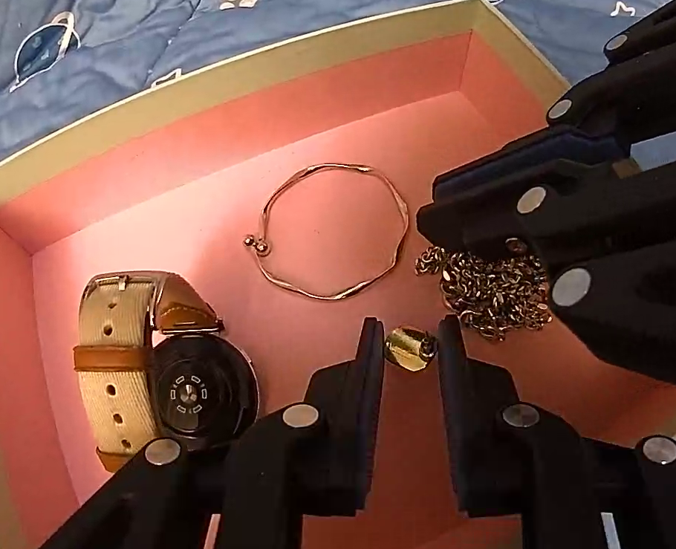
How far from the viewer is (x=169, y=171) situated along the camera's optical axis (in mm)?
154

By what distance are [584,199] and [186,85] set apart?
11.4cm

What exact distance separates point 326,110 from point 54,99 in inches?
5.79

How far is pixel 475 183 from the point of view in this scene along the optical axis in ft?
0.37

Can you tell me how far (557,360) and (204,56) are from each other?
19.3cm

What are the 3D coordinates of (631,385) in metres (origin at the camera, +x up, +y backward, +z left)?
(-0.040, -0.125, -0.094)

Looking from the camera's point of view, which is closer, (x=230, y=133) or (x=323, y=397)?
(x=323, y=397)

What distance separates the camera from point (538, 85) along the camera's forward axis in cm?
12.7

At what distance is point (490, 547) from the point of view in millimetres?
82

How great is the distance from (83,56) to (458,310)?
226 mm

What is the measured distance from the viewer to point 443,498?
11.9 centimetres

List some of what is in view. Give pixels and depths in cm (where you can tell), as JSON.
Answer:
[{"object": "pink-lined box", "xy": [237, 68], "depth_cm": 12.8}, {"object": "small gold ring", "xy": [410, 348]}, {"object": "thin bangle", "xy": [333, 239]}, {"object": "silver chain", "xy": [489, 287]}, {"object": "beige strap", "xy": [113, 417], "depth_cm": 8.1}]

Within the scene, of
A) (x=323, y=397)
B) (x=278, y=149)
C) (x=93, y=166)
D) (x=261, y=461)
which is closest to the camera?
(x=261, y=461)

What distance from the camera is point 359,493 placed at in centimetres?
7.2

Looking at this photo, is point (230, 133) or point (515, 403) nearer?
point (515, 403)

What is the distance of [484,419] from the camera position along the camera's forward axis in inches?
3.22

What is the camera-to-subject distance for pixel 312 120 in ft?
0.53

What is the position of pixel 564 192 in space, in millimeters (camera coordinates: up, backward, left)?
(16, -84, -46)
